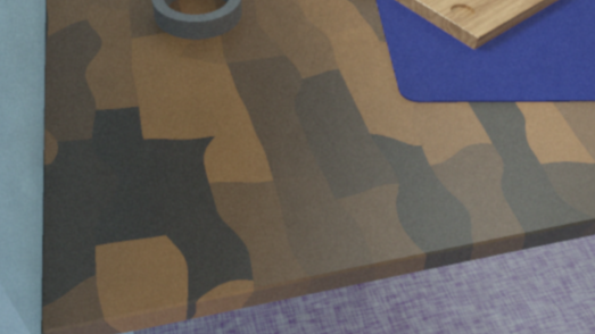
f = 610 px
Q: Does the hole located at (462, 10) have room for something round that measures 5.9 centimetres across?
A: no
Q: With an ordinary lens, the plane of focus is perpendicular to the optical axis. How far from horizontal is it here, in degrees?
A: 41
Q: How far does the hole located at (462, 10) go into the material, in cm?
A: 0.5
